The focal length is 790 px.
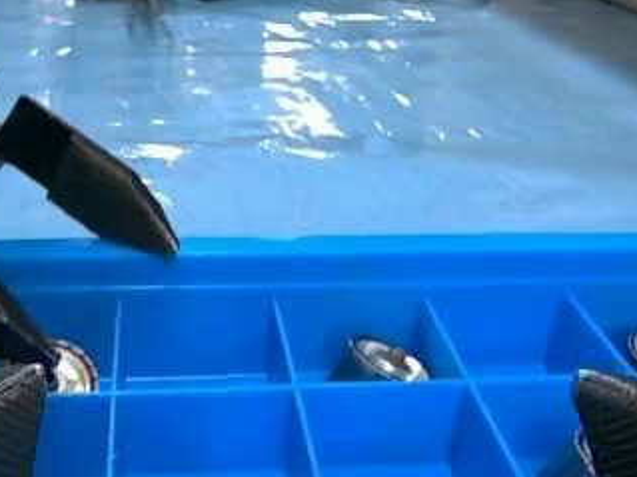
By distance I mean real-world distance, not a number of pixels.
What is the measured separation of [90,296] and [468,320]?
0.124 m

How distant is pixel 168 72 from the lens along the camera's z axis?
1.963 ft

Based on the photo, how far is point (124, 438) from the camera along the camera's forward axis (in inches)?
8.41

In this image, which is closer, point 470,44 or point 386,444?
point 386,444

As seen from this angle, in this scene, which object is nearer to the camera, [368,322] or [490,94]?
[368,322]

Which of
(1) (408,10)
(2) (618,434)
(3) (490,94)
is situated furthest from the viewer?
(1) (408,10)

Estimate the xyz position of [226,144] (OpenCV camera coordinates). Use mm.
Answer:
(-56, -56, 479)

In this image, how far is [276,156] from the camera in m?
0.468

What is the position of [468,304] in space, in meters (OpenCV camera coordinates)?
(0.048, 0.022, 0.266)

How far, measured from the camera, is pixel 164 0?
0.814 meters

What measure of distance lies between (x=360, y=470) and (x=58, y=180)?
0.438 feet

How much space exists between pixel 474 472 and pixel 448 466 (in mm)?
15

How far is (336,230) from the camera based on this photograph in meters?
0.389

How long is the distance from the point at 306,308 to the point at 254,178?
19.1 centimetres

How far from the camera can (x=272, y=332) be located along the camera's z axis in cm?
25.4

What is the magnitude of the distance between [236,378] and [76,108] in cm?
31.3

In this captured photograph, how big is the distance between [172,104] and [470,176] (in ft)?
0.672

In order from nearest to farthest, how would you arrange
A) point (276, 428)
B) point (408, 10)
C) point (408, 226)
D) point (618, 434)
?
point (618, 434), point (276, 428), point (408, 226), point (408, 10)

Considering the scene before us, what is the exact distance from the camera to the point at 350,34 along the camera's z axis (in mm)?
738

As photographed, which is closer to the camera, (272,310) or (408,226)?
(272,310)

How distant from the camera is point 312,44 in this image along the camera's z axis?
2.306 feet

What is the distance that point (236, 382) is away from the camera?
0.857ft

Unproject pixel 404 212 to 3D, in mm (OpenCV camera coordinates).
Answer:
(42, -12, 415)
